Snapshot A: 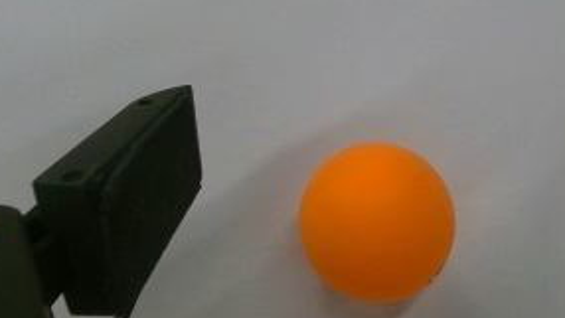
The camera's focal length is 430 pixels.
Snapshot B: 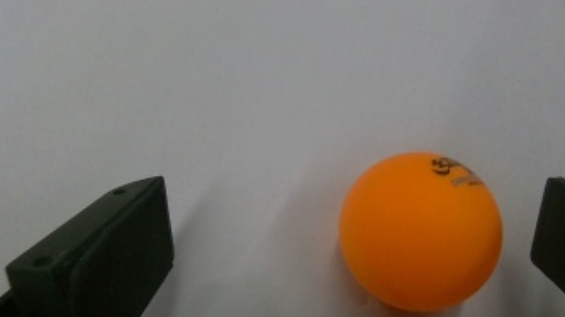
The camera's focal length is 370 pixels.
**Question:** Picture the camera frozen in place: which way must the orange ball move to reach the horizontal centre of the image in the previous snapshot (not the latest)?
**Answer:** left

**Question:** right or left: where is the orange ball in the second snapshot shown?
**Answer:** right

